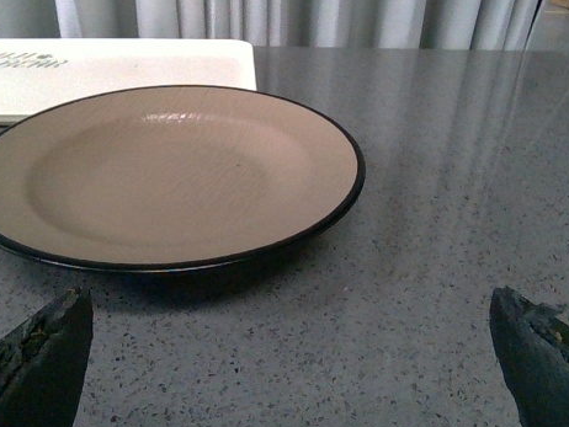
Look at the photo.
TCP lateral offset to the plate @ (173, 179): left 52 mm
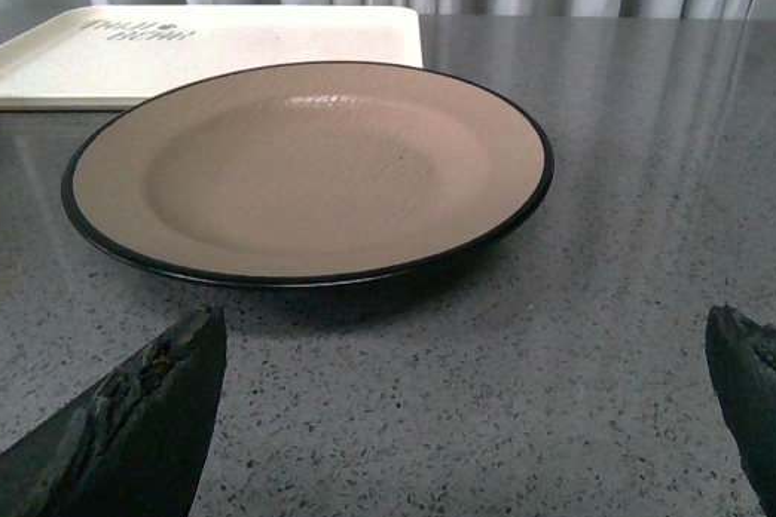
TCP lateral offset to the plate @ (326, 171): left 51 mm
